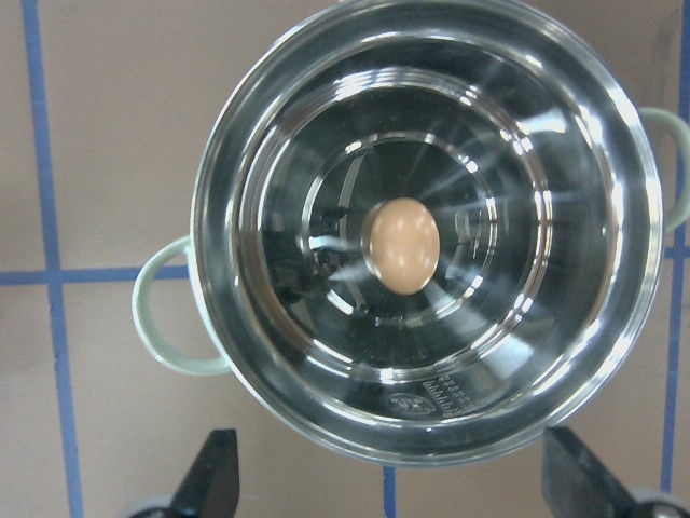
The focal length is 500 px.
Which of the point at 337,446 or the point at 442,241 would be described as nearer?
the point at 337,446

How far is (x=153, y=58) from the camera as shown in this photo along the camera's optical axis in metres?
0.356

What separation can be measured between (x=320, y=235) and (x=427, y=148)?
9.4 centimetres

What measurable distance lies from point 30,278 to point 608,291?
0.388 metres

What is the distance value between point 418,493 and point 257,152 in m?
0.311

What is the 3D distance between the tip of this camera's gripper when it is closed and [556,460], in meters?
0.051

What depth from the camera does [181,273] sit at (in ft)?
1.225

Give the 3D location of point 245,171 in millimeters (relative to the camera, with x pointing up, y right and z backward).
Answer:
(45, -54, -256)

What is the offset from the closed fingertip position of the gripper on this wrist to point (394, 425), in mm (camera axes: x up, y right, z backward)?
(-33, 12, -111)

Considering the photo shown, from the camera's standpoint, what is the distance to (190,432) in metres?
0.387

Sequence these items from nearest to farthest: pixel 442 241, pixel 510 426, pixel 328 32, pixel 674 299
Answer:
pixel 328 32
pixel 510 426
pixel 442 241
pixel 674 299

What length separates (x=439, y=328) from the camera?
1.131ft

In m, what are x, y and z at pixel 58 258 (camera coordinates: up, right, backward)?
(0.000, -0.213, -0.364)

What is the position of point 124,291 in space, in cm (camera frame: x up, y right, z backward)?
(-2.5, -16.7, -37.1)

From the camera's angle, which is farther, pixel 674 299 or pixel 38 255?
pixel 674 299

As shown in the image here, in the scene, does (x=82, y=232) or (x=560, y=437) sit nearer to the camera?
(x=560, y=437)

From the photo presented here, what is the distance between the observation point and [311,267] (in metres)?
0.334

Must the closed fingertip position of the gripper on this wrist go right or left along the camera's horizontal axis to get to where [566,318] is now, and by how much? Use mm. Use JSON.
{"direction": "right", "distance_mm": 116}

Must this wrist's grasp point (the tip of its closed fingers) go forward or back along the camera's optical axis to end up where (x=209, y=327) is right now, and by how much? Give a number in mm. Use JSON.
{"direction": "forward", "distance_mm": 87}

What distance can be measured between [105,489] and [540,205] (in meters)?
0.384

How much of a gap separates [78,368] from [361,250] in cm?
23.1

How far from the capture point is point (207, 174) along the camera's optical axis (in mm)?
245

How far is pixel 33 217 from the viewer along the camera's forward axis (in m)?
0.359

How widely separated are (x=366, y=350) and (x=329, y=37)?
0.188m

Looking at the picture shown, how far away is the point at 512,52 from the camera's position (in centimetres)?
27.2

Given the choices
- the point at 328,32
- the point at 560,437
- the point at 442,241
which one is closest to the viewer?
the point at 560,437

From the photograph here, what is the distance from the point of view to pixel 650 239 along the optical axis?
0.269 metres
